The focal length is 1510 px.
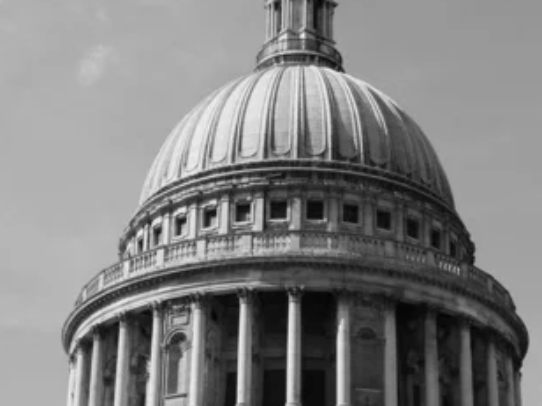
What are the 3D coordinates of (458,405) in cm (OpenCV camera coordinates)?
(885, 956, 7100)

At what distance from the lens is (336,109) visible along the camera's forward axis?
257ft

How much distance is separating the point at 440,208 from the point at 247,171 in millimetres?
10662

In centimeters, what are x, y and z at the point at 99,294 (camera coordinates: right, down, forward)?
(-838, 447, 7395)

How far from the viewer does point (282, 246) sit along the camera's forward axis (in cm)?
7030

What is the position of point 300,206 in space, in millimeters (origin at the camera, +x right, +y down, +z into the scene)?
(1431, 174, 74372)

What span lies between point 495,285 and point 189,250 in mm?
15556

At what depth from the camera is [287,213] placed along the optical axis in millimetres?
74695

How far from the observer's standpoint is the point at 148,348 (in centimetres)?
7315

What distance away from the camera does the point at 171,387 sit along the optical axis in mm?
70022

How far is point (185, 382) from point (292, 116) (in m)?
15.9

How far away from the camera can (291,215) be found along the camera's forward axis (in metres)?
74.3

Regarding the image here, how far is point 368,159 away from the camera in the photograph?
253 feet

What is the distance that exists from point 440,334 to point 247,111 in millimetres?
15945

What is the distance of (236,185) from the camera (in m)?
76.0

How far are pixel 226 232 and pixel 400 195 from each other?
940cm

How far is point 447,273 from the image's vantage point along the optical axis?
71.4m

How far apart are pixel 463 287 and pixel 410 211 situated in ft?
21.7
